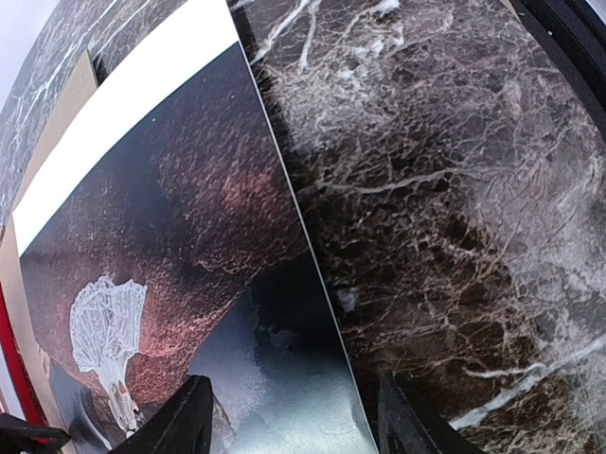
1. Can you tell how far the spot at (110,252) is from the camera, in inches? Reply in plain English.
Approximately 6.0 inches.
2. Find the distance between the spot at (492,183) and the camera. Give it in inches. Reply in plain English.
It's about 3.3 inches away.
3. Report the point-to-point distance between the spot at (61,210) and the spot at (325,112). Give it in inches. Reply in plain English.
Close to 7.4 inches.
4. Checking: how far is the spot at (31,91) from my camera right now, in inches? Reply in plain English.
About 10.1 inches from the camera.
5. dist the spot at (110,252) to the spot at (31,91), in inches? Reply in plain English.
10.8 inches
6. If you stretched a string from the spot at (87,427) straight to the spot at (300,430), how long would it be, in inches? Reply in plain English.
Best guess: 8.0 inches.
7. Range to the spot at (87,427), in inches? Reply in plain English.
Estimated at 7.4 inches.
